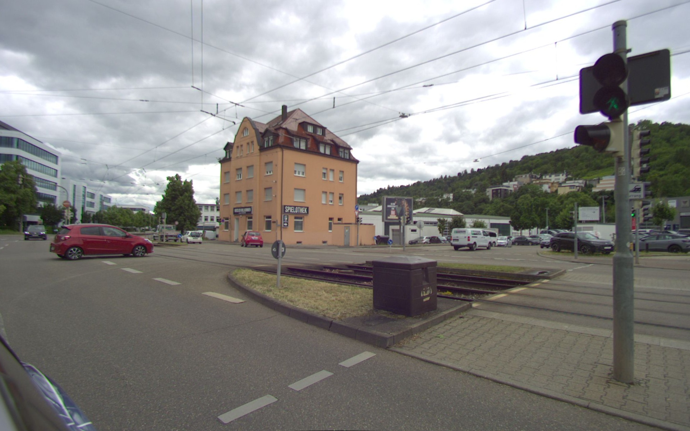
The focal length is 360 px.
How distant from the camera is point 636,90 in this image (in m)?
3.09

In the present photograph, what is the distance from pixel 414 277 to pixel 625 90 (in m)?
8.92

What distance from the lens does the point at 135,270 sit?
12.0 metres

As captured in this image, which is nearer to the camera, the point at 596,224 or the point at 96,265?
the point at 96,265

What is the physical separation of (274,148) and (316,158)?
6.33m

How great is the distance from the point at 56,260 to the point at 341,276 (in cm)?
1155

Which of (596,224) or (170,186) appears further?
(170,186)

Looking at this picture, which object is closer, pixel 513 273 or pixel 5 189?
pixel 513 273

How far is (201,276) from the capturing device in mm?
10587

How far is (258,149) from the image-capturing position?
4622cm

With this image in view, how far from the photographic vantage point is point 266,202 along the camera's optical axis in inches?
1765

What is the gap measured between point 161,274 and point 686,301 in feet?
43.4

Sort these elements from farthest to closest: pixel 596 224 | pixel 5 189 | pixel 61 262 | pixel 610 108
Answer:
pixel 5 189 > pixel 596 224 > pixel 61 262 > pixel 610 108

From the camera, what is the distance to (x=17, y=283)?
937 centimetres

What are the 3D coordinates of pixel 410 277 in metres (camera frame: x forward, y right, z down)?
(11.67, 2.29, 2.00)

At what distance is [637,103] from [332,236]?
46.5 m

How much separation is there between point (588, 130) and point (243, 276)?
8618 mm

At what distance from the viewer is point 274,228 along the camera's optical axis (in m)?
43.3

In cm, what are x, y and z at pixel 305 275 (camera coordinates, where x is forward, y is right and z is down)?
(1250, -120, 208)

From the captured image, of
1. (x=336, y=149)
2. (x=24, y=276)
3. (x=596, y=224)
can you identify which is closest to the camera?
(x=24, y=276)

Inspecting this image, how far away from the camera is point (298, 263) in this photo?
53.3 ft

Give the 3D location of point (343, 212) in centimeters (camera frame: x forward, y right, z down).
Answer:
(5112, 52, -31)

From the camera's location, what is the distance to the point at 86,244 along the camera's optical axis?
1483cm
